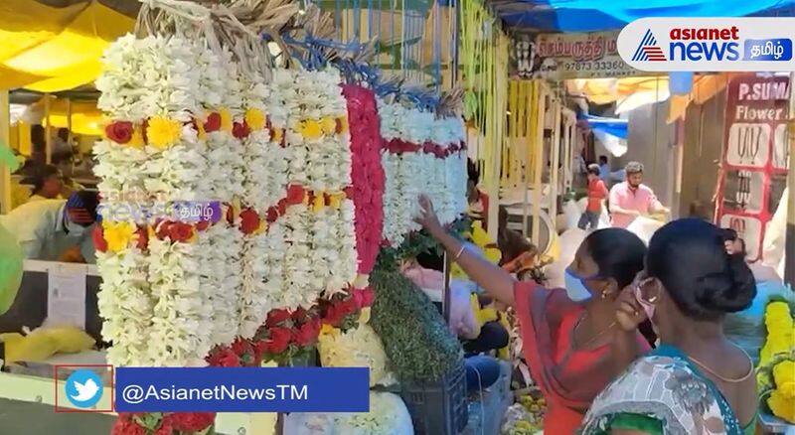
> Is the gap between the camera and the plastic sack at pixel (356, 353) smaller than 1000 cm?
yes
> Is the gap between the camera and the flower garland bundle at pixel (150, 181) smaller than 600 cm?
yes
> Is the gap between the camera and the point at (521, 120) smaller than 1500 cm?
yes
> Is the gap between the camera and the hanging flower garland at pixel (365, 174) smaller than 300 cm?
no
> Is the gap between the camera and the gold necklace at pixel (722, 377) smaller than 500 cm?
yes
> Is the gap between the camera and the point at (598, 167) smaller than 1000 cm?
yes
